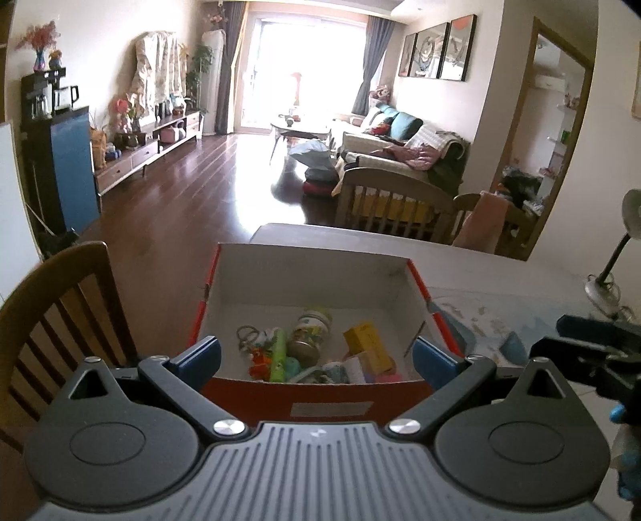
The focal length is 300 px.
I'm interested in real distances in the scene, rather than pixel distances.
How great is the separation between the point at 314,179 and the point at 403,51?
9.352 feet

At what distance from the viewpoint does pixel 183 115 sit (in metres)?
3.27

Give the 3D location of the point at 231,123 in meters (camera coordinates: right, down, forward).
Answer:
(-1.438, -2.385, 4.377)

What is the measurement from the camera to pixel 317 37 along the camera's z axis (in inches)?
146.27

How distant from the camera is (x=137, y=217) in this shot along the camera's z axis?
2041mm

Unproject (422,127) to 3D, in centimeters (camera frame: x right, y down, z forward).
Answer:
(94.4, -130.7, 245.7)

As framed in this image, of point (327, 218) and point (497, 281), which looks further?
point (327, 218)

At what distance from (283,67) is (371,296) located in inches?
189.60

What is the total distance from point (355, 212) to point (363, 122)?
2521 millimetres

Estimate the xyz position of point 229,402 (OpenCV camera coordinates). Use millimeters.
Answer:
(-86, 128, 261)

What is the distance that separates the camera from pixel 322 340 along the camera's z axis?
384 mm

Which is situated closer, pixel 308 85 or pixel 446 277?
pixel 446 277

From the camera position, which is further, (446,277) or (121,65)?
(121,65)

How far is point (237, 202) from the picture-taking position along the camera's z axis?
248.6 centimetres

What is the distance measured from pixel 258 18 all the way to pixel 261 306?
16.750 ft

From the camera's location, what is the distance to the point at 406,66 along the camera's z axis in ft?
11.12

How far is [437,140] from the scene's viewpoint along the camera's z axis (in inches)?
82.14

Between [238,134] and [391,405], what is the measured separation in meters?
5.10

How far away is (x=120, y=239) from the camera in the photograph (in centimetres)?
178.8

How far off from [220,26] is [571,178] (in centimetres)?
485.6

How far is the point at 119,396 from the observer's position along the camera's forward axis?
0.206ft

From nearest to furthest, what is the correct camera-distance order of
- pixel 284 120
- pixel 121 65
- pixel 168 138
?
pixel 121 65, pixel 168 138, pixel 284 120

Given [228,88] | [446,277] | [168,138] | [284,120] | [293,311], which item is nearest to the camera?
[293,311]
